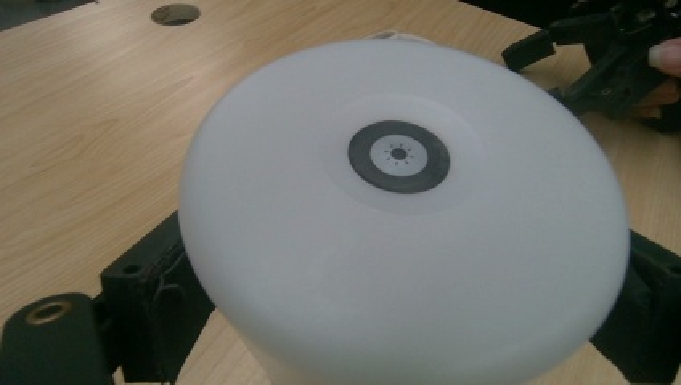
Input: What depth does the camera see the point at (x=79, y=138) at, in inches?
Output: approx. 9.7 inches
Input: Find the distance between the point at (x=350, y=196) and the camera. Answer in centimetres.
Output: approx. 6.2 centimetres
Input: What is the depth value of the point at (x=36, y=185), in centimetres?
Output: approx. 22.0 centimetres
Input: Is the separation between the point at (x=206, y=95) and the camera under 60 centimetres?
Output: yes
